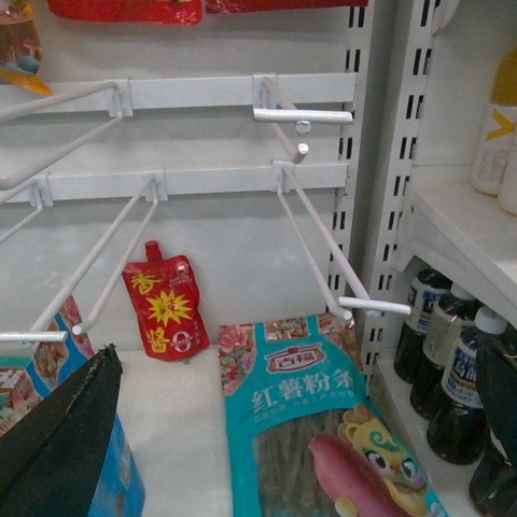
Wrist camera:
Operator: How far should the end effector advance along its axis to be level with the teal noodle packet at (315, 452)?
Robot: 0.205 meters
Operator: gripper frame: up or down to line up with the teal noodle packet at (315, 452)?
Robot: Down
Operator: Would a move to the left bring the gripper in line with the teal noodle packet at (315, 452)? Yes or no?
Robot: No
